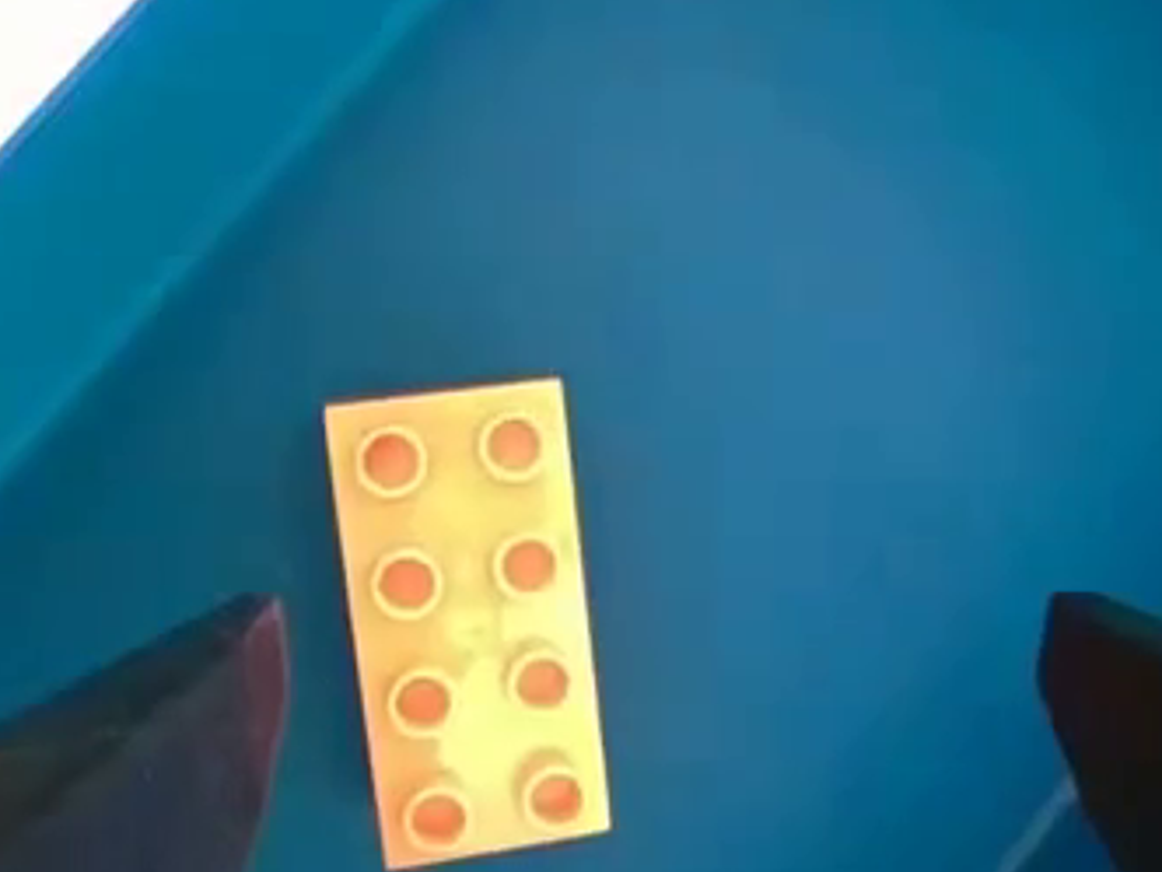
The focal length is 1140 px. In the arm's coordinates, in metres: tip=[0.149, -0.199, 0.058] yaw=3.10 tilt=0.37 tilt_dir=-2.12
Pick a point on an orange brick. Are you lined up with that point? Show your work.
Orange brick: at (470, 621)
Spot straight below the gripper: (577, 568)
Offset right in the picture ≈ -0.014 m
Offset up in the picture ≈ -0.007 m
Picture right, in the arm's axes = (cos(yaw), sin(yaw)) = (cos(3.10), sin(3.10)) = (-0.999, 0.042)
Picture up, in the arm's axes = (-sin(yaw), cos(yaw)) = (-0.042, -0.999)
Move = offset right × picture right + offset up × picture up = -0.014 × (-0.999, 0.042) + (-0.007) × (-0.042, -0.999) = (0.014, 0.006) m
Target = tip + move = (0.149, -0.199) + (0.014, 0.006) = (0.163, -0.193) m
Distance to move = √(0.014² + 0.006²) = 0.015 m
Lined up (within 0.02 m)? 0.015 < 0.02, so yes
